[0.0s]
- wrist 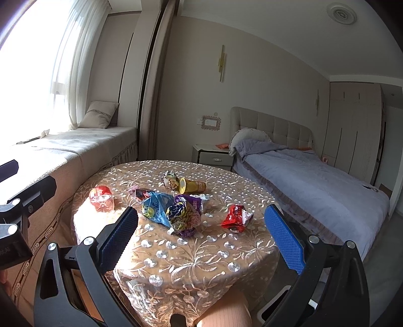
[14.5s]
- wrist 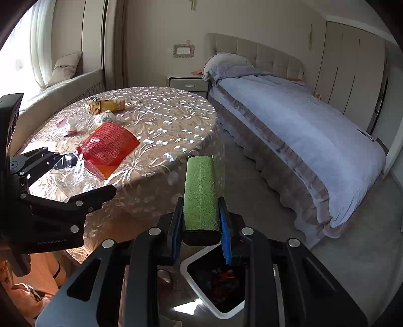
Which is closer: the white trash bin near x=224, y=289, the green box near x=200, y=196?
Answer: green box
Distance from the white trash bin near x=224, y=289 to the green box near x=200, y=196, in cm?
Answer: 56.8
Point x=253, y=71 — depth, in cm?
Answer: 150.3
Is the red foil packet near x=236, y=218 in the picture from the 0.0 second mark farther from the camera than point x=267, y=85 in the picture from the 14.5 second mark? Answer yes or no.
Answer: no
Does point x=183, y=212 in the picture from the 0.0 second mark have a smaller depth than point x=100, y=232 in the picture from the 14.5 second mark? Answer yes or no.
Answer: no
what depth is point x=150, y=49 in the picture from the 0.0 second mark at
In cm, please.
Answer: 130.9
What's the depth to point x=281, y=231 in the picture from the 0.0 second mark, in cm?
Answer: 8.4
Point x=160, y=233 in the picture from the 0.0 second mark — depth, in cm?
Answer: 32.3
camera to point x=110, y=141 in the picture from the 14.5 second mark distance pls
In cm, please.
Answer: 13.7
